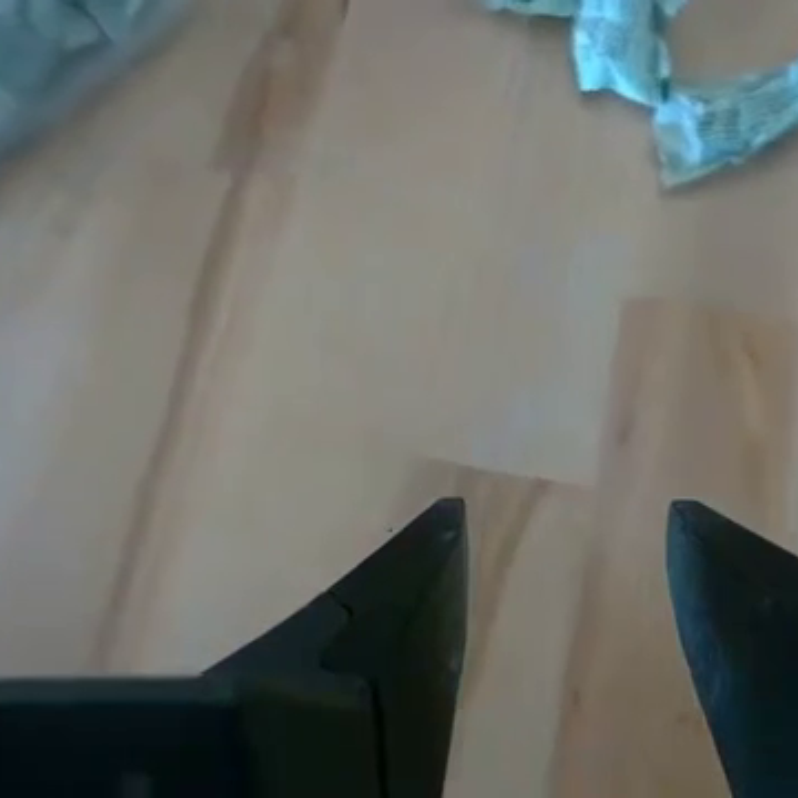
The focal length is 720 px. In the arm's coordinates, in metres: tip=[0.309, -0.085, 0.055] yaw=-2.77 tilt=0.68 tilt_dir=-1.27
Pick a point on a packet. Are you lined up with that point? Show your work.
Packet: pixel (723, 118)
Where the gripper would land, going straight down: (540, 568)
Error right in the image ≈ 0.047 m
Error up in the image ≈ 0.108 m
Image right, in the arm's axes = (cos(yaw), sin(yaw)) = (cos(-2.77), sin(-2.77)) = (-0.932, -0.363)
Image up, in the arm's axes = (-sin(yaw), cos(yaw)) = (0.363, -0.932)
Move = error right × image right + error up × image up = 0.047 × (-0.932, -0.363) + 0.108 × (0.363, -0.932) = (-0.005, -0.118) m
Target = tip + move = (0.309, -0.085) + (-0.005, -0.118) = (0.304, -0.203) m
Distance to move = √((-0.005)² + (-0.118)²) = 0.118 m
Lined up (within 0.02 m)? 0.118 ≥ 0.02, so no
